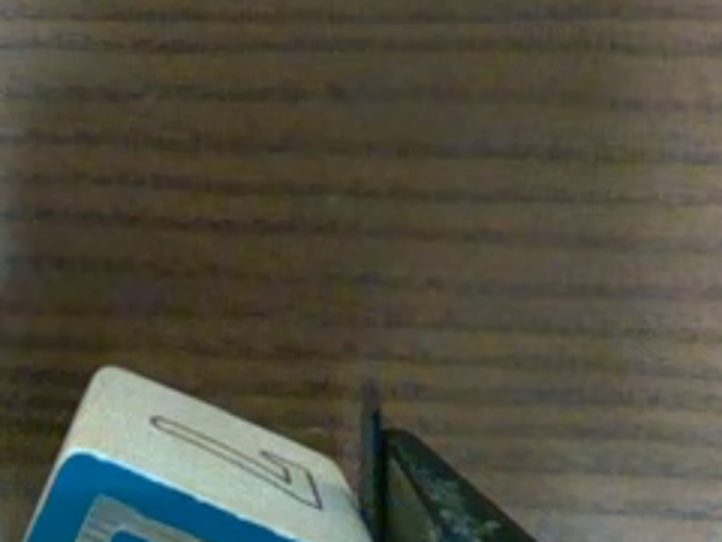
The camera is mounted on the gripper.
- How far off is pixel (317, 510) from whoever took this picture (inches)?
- 3.6 inches.
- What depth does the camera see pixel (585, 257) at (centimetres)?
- 11.6 centimetres.
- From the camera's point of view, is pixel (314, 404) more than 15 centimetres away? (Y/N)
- N.
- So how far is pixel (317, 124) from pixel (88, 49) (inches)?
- 1.1 inches.
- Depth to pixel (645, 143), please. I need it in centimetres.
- 11.5 centimetres.
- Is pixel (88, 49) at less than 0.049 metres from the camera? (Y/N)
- N.
